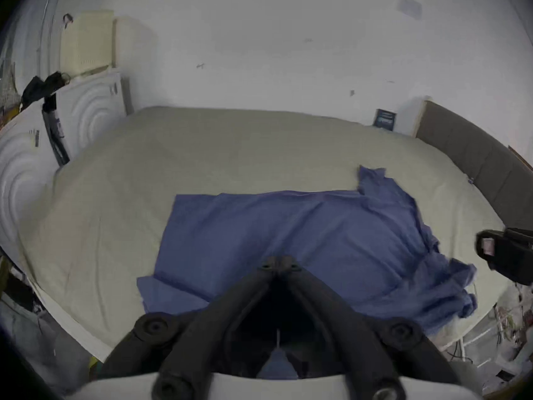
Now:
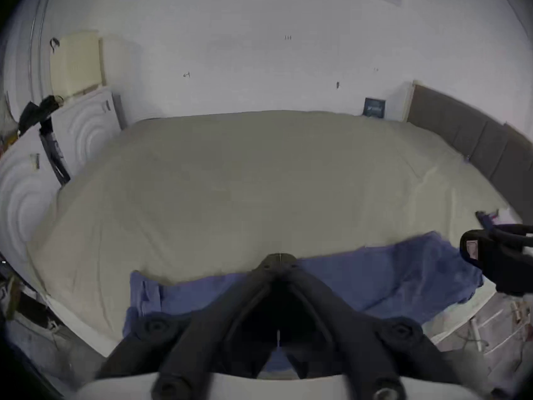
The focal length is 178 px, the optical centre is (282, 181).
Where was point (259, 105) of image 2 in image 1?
[271, 105]
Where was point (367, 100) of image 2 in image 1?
[379, 111]
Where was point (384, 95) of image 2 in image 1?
[395, 108]
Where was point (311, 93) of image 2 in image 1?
[324, 99]
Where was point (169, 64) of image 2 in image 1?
[183, 52]
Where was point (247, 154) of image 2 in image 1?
[263, 155]
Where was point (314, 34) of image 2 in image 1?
[334, 40]
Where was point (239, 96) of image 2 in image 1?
[252, 94]
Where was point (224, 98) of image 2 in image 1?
[237, 94]
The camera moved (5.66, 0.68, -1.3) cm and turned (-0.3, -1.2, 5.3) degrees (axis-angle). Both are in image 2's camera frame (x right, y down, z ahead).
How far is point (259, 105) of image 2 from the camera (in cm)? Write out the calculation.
Match in image 1: (271, 105)
Lens distortion: small
Without the rotation = (271, 105) rotated by (0.3, 1.2, -5.3) degrees = (268, 105)
Parallax in x = 268 − 259 = 9 px, too small to triangulate
Depth ≈ 106.7 cm
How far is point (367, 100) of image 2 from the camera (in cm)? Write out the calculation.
Match in image 1: (379, 111)
Lens distortion: too large to triangulate
Depth ≈ 108.0 cm
